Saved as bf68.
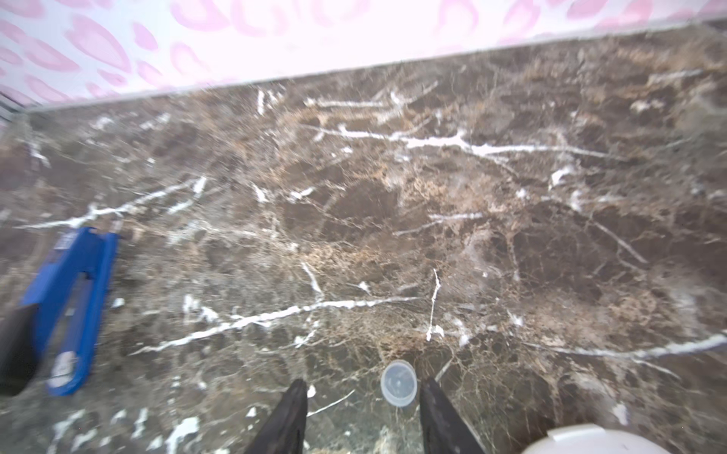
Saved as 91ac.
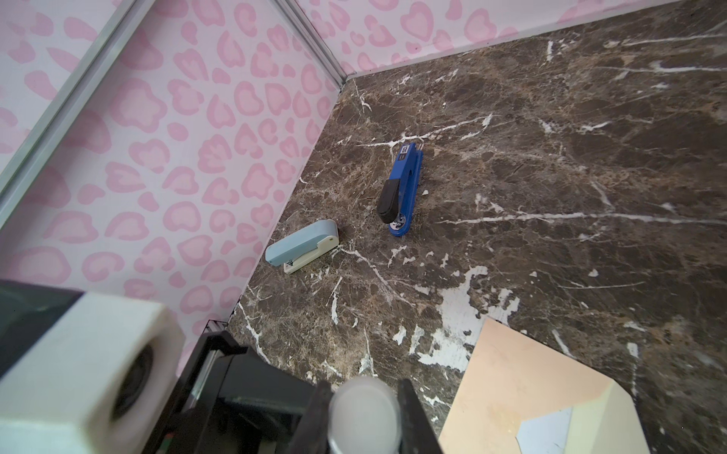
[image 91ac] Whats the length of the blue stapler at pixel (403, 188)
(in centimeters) 14.5
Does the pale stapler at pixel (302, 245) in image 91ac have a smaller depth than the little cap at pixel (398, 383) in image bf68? no
